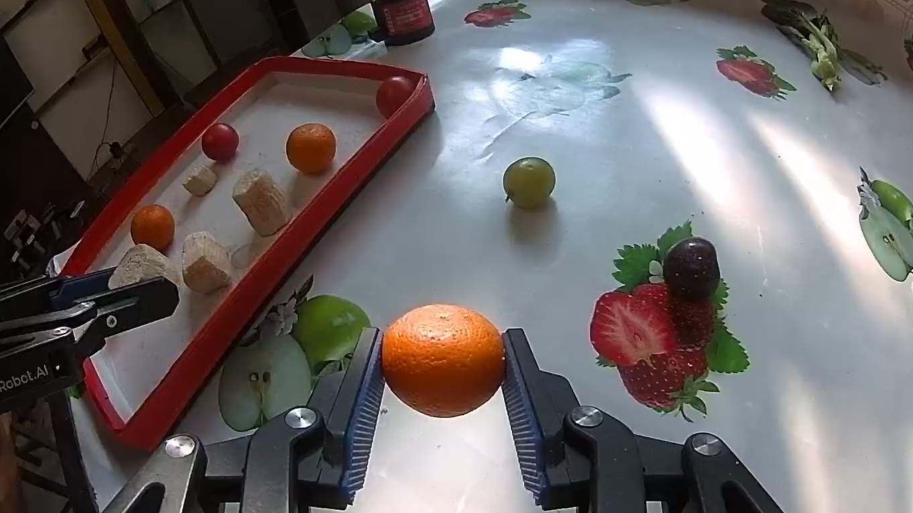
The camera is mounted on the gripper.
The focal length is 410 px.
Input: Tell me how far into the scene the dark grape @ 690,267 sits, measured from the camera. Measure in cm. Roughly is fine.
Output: 15
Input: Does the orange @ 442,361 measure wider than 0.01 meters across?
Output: yes
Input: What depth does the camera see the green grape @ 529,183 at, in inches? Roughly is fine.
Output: 8
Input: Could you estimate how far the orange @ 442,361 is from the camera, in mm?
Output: 103
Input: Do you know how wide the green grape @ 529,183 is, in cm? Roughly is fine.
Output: 3
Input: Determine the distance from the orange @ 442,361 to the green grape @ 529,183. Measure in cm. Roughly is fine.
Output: 12
